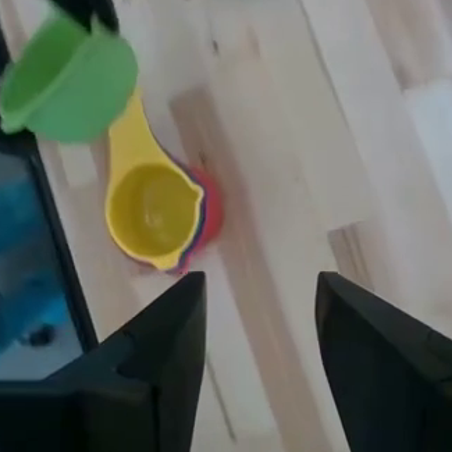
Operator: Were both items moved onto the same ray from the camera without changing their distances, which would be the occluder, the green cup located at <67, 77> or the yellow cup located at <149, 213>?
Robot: the green cup
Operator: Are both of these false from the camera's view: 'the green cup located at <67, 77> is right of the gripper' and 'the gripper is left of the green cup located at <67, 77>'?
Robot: yes
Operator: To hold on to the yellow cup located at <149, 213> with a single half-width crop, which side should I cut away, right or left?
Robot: right
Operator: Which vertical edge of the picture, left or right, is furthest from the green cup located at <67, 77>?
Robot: right
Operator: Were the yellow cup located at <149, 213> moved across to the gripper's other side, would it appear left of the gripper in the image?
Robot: no
